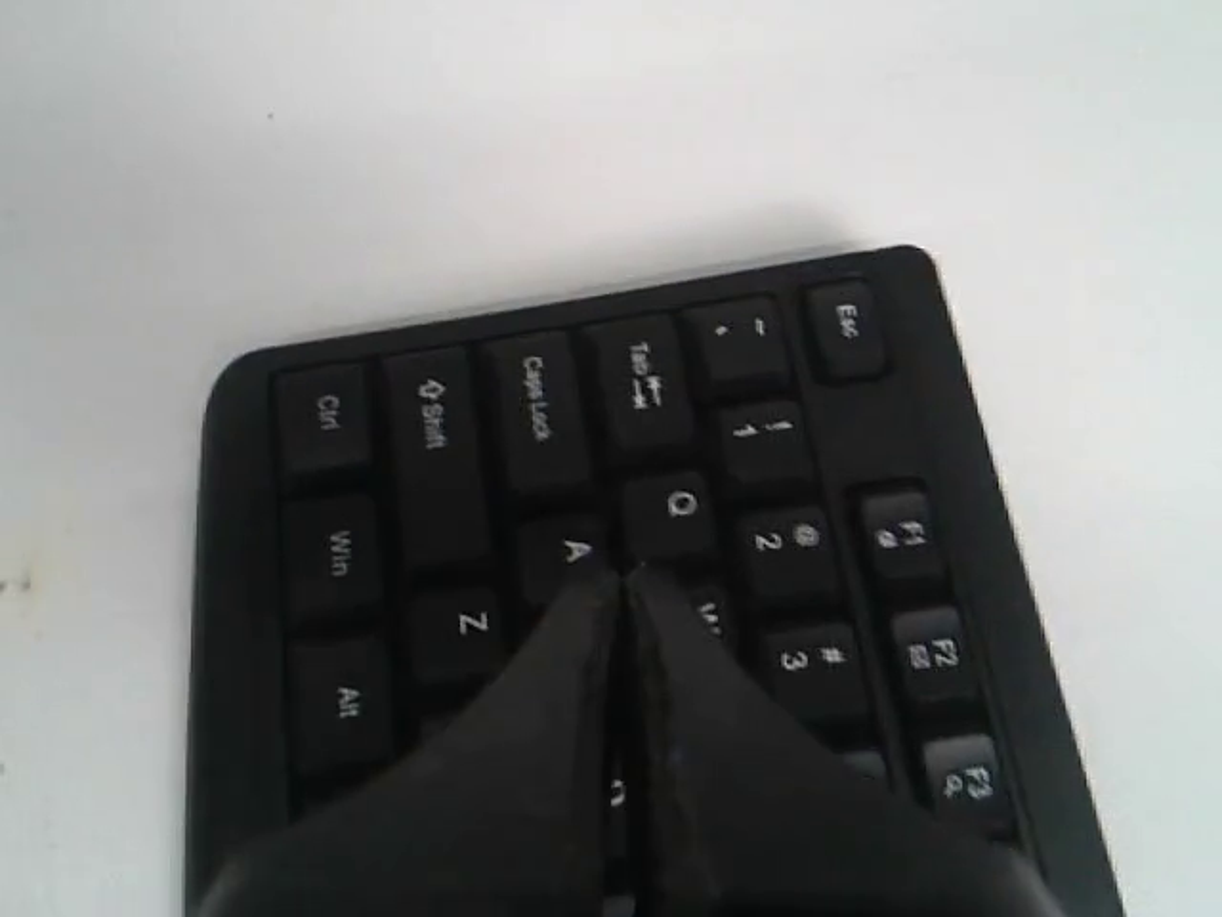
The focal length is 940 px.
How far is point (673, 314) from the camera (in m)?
0.173
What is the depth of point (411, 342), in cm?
17.6
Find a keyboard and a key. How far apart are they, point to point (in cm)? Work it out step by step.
Keyboard: pixel (760, 430), depth: about 16.3 cm
Key: pixel (434, 440), depth: about 16.5 cm
Offset in the image plane: about 5.7 cm
Depth offset = 16.5 - 16.3 = 0.2 cm
Total distance = sqrt(offset in the image plane^2 + depth offset^2) = sqrt(5.7^2 + 0.2^2) = 5.7 cm
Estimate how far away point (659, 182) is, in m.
0.200
